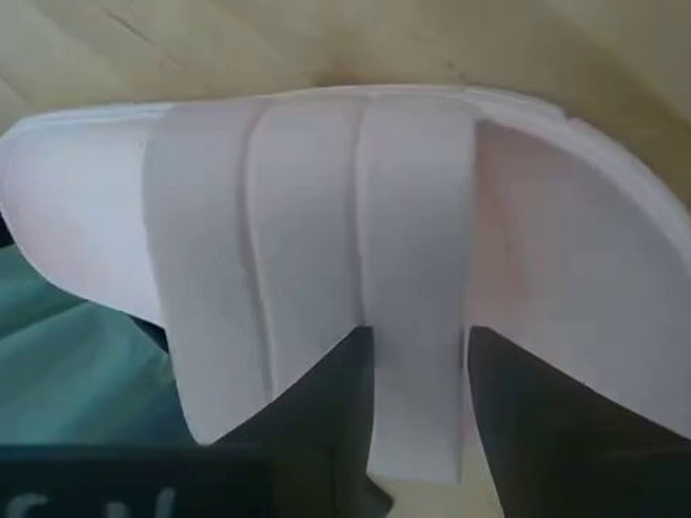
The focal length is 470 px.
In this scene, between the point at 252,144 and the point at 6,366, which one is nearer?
the point at 252,144

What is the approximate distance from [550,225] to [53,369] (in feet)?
6.516

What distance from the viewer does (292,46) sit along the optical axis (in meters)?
0.140

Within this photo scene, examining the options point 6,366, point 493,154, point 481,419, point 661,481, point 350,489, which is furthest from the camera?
point 6,366

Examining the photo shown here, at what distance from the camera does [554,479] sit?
0.207 feet

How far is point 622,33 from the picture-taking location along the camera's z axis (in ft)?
0.318

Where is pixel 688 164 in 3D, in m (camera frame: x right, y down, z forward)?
(0.078, -0.022, 0.100)

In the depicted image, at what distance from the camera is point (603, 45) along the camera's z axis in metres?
0.100

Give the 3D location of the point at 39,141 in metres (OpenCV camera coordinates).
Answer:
(-0.128, -0.049, 0.206)

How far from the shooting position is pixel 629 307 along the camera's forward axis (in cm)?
11.4

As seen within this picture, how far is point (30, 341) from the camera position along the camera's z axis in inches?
69.07

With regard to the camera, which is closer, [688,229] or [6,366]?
[688,229]

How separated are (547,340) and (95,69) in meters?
0.191

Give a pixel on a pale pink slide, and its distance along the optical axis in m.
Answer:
(360, 274), 0.118 m

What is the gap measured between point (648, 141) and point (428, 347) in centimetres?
7.1

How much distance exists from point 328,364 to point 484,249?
2.55 inches

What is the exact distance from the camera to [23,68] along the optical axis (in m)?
0.212

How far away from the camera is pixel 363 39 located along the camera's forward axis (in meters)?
0.128
